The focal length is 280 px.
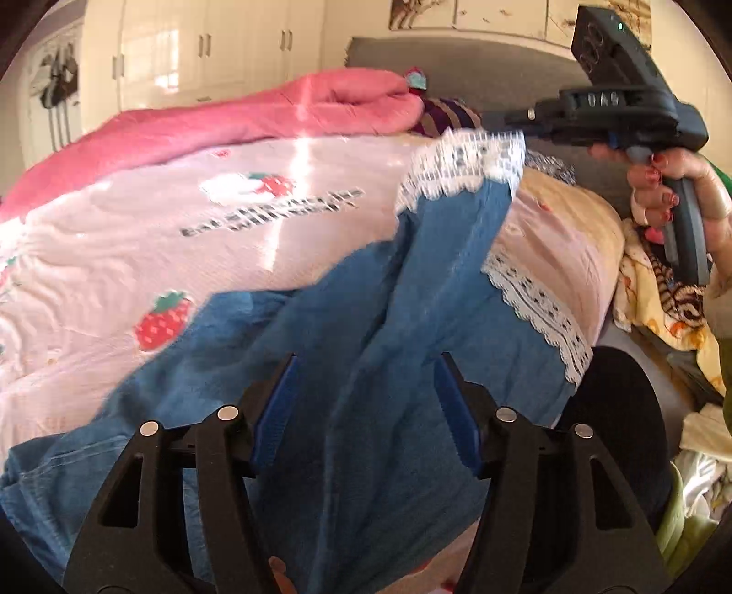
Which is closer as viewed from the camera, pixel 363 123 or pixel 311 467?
pixel 311 467

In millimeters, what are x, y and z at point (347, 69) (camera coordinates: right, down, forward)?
(-72, -897, 876)

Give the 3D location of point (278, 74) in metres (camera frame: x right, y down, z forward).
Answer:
(-0.837, -2.104, 2.034)

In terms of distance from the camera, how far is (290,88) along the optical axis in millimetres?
888

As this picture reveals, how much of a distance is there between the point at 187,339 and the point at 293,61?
3.007 metres

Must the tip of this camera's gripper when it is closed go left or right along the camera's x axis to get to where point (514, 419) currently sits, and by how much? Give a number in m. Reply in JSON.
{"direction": "right", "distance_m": 0.043}

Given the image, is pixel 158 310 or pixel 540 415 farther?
pixel 158 310

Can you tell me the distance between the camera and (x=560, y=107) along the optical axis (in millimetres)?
114

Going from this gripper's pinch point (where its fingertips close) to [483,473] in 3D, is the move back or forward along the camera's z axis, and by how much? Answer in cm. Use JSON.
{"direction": "back", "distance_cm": 7.2}

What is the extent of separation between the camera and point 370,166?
1.607 feet

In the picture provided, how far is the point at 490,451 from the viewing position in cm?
6.1

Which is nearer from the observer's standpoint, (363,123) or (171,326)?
(171,326)

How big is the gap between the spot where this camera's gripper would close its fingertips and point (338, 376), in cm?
2.6

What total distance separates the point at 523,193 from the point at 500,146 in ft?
1.122

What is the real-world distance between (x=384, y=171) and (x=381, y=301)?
37.0 cm

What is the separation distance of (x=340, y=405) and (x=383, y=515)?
65 mm

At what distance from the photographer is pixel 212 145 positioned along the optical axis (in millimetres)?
543

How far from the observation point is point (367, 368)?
15.4 cm

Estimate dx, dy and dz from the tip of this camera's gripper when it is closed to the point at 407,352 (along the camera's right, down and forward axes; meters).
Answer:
(0.026, 0.003, 0.037)

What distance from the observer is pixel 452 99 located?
1.143 metres

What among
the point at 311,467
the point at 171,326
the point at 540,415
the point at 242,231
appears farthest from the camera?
the point at 242,231

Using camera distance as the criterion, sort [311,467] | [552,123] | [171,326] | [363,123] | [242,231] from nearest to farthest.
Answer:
[311,467] < [552,123] < [171,326] < [242,231] < [363,123]

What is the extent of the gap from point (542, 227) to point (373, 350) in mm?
372

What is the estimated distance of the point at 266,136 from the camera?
2.027 feet

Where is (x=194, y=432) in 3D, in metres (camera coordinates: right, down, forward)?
(-0.053, 0.044, 0.067)

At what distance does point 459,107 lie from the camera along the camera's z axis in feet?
3.223

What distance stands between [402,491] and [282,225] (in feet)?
0.953
